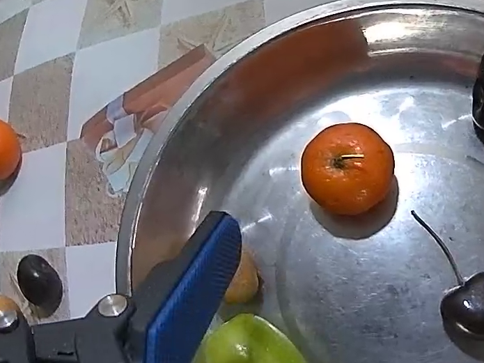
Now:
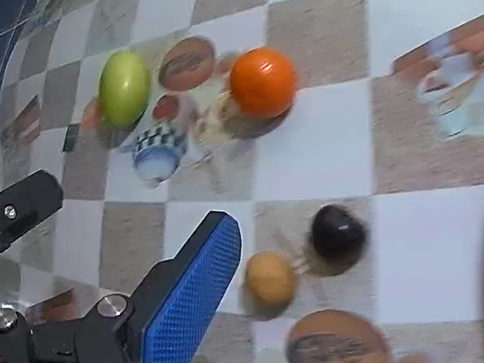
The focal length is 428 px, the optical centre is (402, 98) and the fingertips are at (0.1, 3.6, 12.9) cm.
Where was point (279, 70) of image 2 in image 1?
[1, 137]
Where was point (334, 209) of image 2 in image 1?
[33, 258]
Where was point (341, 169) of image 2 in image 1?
[46, 224]
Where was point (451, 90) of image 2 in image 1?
[118, 150]
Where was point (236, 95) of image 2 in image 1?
out of view
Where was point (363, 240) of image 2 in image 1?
[58, 285]
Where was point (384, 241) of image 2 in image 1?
[71, 287]
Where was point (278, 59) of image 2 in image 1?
[1, 128]
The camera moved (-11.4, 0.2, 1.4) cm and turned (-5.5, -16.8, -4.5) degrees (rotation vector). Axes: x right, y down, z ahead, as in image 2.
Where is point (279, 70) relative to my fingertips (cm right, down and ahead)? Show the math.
Same point in image 1: (1, 137)
Lens distortion: too large to triangulate
Estimated depth: about 20.9 cm
Right of the camera: about -6.2 cm
Down from the camera: about -1.4 cm
From the fingertips = (right, down, depth) - fingertips = (-6.2, -1.4, 20.9) - (0.1, 3.6, 12.9) = (-6.3, -5.0, 8.0) cm
Between the fingers? no
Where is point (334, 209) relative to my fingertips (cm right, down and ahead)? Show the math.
Same point in image 1: (33, 258)
Lens distortion: too large to triangulate
Estimated depth: about 18.5 cm
Right of the camera: about -3.0 cm
Down from the camera: about 5.0 cm
From the fingertips = (right, down, depth) - fingertips = (-3.0, 5.0, 18.5) - (0.1, 3.6, 12.9) = (-3.1, 1.4, 5.6) cm
Between the fingers? no
